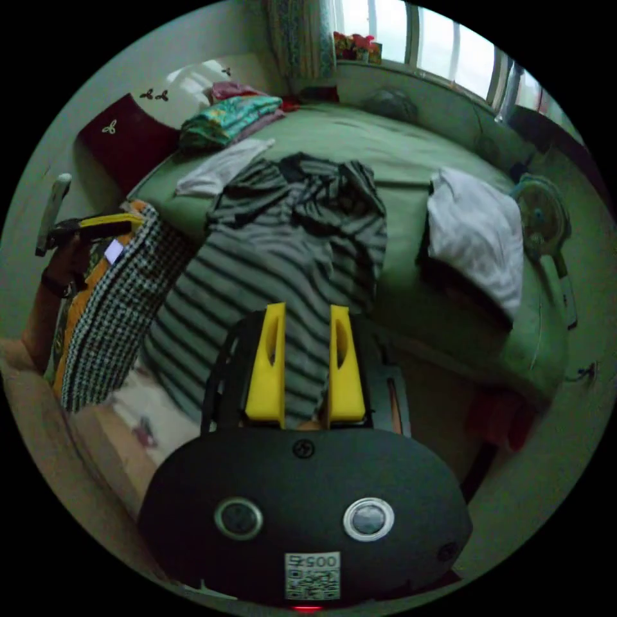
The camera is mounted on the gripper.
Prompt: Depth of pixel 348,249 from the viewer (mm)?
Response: 328

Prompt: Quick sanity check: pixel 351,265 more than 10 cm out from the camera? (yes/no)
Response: Yes.

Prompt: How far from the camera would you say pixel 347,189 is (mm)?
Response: 371

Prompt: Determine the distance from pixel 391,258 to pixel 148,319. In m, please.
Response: 0.908

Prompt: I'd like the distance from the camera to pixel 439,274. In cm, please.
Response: 26.3

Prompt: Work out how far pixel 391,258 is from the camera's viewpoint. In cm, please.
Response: 34.0

